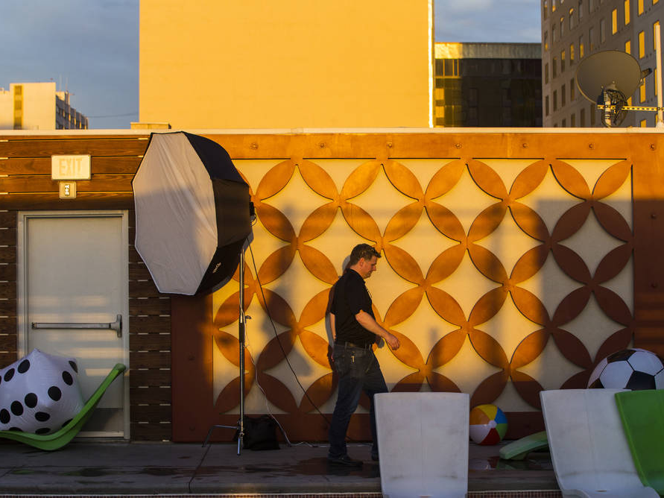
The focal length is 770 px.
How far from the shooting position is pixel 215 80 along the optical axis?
15.3 meters

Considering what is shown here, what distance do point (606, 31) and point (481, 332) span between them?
51619 millimetres

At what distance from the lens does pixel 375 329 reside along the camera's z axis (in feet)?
20.6

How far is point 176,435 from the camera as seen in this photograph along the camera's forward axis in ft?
24.8

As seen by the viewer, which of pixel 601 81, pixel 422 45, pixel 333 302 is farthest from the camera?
pixel 422 45

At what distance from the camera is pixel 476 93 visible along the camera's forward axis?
7228 centimetres

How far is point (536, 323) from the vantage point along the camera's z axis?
7673mm

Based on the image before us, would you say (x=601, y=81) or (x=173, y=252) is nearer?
(x=173, y=252)

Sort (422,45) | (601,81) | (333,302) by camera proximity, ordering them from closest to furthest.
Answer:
(333,302)
(601,81)
(422,45)

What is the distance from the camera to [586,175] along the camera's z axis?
25.4 feet

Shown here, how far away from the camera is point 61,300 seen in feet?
25.4

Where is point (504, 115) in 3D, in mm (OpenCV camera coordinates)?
(16408, -12694, 73102)

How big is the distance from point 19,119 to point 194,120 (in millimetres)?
22445

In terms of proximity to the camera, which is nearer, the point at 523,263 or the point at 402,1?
the point at 523,263

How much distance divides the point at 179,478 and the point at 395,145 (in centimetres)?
374

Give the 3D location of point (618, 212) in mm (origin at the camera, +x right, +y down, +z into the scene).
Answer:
(2866, -362, 7718)

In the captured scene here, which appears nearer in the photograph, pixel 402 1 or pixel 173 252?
pixel 173 252

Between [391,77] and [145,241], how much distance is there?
27.9 feet

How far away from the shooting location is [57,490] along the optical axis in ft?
19.5

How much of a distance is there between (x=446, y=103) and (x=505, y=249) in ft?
219

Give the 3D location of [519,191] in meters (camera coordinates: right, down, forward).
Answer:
(1.87, -0.58, 7.70)

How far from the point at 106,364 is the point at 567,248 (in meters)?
4.76

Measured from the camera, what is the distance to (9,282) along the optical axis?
7684 millimetres
